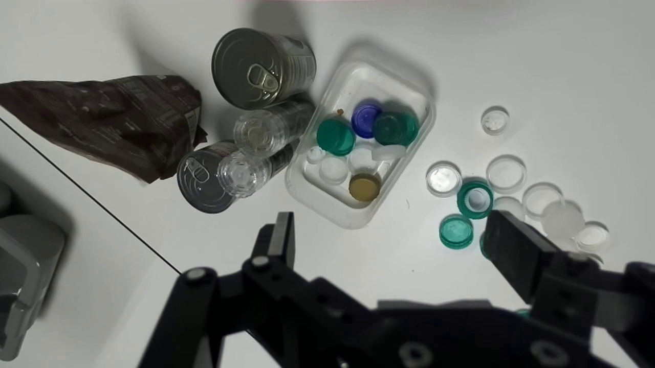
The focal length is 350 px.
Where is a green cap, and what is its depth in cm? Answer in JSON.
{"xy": [456, 228], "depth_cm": 43.2}
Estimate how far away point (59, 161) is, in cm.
58.9
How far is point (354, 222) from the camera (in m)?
0.469
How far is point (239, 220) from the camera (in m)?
0.522
